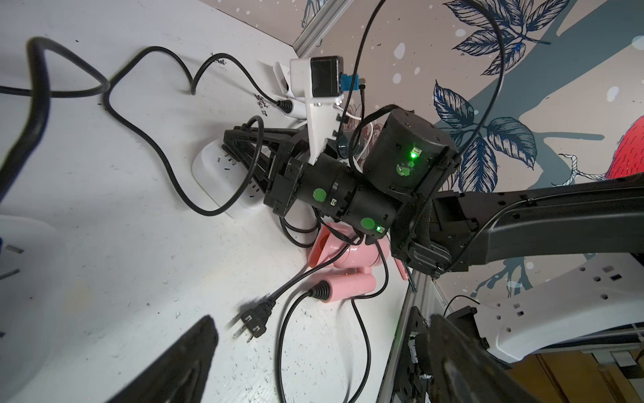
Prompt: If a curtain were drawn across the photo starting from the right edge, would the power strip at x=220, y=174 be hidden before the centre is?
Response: no

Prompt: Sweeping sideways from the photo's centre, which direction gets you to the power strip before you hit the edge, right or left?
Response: left

